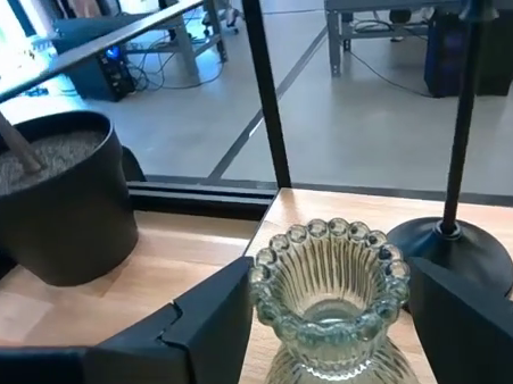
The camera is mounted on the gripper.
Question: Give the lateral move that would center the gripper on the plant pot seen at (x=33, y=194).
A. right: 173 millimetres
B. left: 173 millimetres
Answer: B

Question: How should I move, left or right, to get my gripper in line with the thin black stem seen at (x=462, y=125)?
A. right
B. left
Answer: A

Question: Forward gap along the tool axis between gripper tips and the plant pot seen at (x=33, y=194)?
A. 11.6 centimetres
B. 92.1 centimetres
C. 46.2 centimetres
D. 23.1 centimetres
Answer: A

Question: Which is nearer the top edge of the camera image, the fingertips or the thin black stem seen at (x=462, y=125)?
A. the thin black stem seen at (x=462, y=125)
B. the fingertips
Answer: A

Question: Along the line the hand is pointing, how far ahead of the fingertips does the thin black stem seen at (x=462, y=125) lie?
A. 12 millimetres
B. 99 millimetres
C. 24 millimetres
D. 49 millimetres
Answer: D

